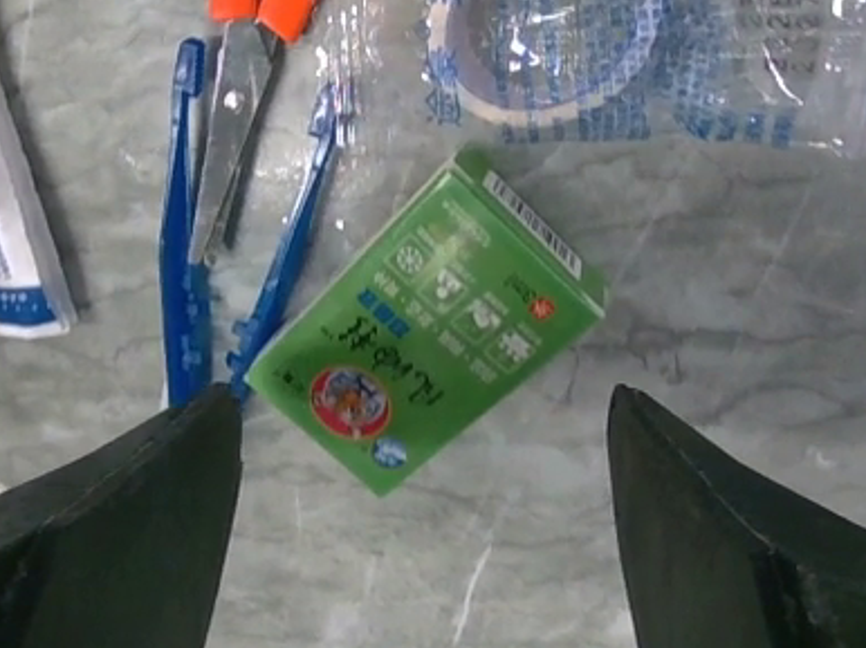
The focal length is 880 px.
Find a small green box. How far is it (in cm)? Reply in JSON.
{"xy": [427, 319], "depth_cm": 14.8}
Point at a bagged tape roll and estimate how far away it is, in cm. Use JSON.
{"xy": [662, 7], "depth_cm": 13.2}
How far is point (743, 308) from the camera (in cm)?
15.3
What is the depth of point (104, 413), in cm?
19.2
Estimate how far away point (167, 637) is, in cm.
11.1
